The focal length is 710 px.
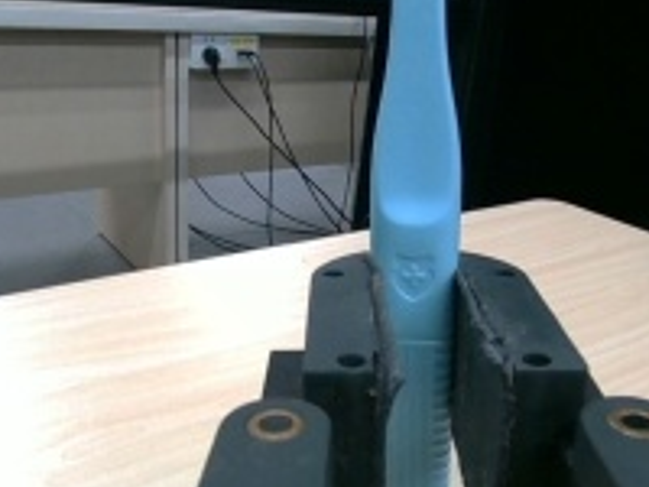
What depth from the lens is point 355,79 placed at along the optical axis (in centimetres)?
176.7

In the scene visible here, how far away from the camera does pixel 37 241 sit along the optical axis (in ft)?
6.380

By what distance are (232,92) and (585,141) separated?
78.3cm

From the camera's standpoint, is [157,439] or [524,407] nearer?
[524,407]

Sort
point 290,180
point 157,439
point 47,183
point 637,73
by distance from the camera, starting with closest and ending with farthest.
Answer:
point 157,439, point 637,73, point 47,183, point 290,180

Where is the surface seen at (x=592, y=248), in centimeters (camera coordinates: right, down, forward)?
(22.5, 0.4, 58.2)

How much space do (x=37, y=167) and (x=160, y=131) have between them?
0.262 meters

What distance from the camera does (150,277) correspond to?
18.24 inches

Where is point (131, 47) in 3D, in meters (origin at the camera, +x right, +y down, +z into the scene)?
(-0.384, -0.392, 1.438)

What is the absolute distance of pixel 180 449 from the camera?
303 millimetres

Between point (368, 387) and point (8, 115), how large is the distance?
4.717 ft

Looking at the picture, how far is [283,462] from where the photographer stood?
64mm

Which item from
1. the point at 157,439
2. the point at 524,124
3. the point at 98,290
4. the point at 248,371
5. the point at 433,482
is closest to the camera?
the point at 433,482

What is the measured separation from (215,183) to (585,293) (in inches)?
54.10

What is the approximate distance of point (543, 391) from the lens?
73 mm

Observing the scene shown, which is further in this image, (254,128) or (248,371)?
(254,128)

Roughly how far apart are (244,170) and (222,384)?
4.540 ft

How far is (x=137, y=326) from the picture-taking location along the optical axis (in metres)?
0.401

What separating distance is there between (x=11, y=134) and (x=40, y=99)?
0.288 ft

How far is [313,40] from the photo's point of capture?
5.444 ft

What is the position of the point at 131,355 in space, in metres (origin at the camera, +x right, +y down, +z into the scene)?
(-0.100, 0.059, 0.371)

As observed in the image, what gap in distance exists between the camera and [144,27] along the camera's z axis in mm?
1427

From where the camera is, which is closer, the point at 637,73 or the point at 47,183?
the point at 637,73
